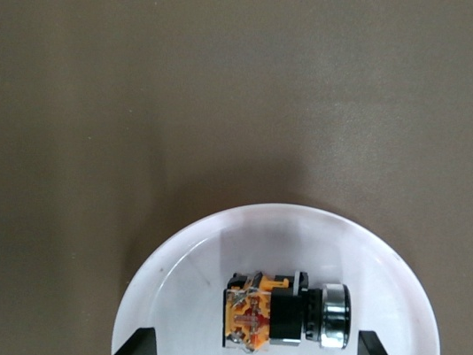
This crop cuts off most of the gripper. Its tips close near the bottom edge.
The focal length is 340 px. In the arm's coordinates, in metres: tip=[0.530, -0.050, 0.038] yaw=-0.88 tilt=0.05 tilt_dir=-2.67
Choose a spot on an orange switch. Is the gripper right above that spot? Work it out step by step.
Orange switch: at (283, 310)
Where the gripper would land: (262, 325)
Error right in the picture ~ 0.011 m
Error up in the picture ~ 0.009 m
Picture right, in the arm's axes = (cos(yaw), sin(yaw)) = (cos(-0.88), sin(-0.88)) = (0.637, -0.771)
Picture up, in the arm's axes = (-sin(yaw), cos(yaw)) = (0.771, 0.637)
Move = error right * picture right + error up * picture up = 0.011 * (0.637, -0.771) + 0.009 * (0.771, 0.637) = (0.014, -0.003) m
Goal = tip + move = (0.530, -0.050) + (0.014, -0.003) = (0.544, -0.053) m
Length of the move = sqrt(0.014**2 + (-0.003)**2) = 0.014 m
Lined up (within 0.02 m)? 0.014 < 0.02, so yes
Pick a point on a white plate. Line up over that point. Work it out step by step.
White plate: at (387, 266)
Where the gripper would land: (262, 325)
Error right in the picture ~ 0.069 m
Error up in the picture ~ 0.026 m
Picture right, in the arm's axes = (cos(yaw), sin(yaw)) = (cos(-0.88), sin(-0.88)) = (0.637, -0.771)
Picture up, in the arm's axes = (-sin(yaw), cos(yaw)) = (0.771, 0.637)
Move = error right * picture right + error up * picture up = 0.069 * (0.637, -0.771) + 0.026 * (0.771, 0.637) = (0.064, -0.037) m
Goal = tip + move = (0.530, -0.050) + (0.064, -0.037) = (0.594, -0.087) m
Length of the move = sqrt(0.064**2 + (-0.037)**2) = 0.074 m
Lined up to begin with (within 0.02 m)? 0.074 >= 0.02, so no
